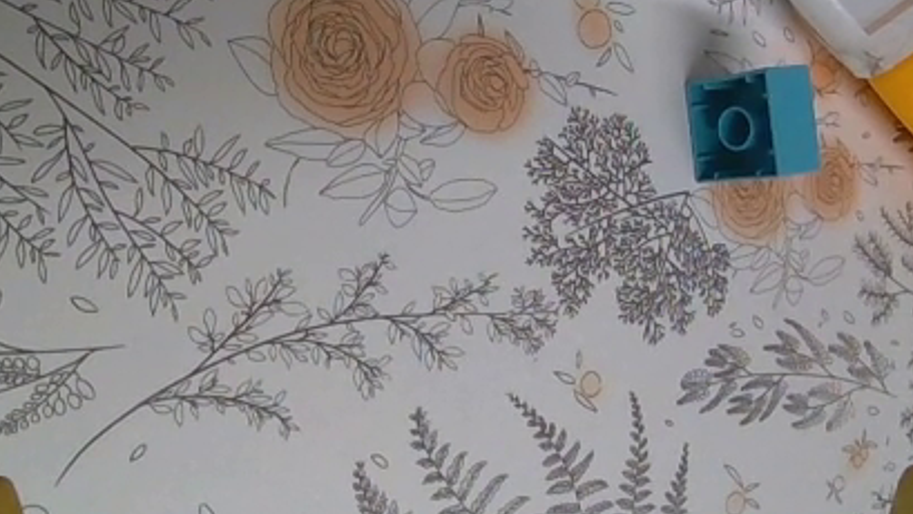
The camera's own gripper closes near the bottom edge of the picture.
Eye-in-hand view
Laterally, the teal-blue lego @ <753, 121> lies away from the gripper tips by 8.9 centimetres right.
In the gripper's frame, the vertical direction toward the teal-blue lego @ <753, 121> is down.
